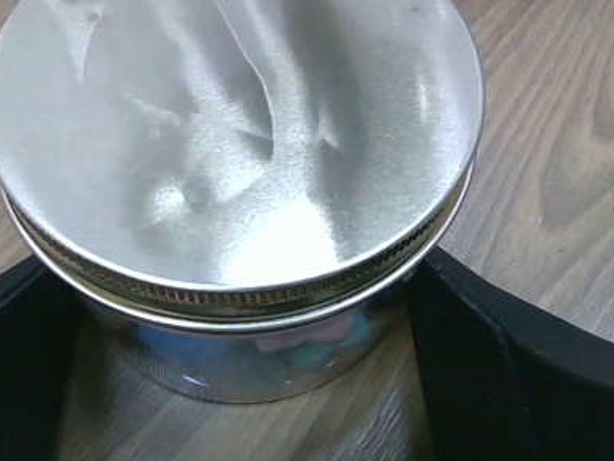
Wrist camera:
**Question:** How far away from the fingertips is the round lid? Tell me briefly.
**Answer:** 6.1 cm from the fingertips.

